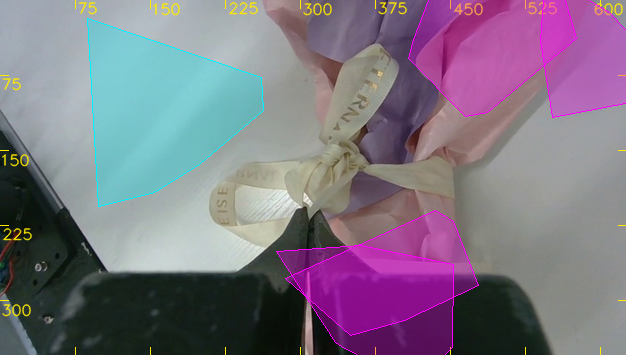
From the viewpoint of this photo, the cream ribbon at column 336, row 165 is 160 mm away.
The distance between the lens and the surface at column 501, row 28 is 179 mm.
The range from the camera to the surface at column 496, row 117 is 198 mm.
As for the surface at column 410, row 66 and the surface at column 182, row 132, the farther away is the surface at column 182, row 132.
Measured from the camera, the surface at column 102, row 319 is 31 mm away.
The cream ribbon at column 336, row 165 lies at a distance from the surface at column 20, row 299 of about 392 mm.
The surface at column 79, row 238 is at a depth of 331 mm.
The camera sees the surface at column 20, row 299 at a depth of 339 mm.
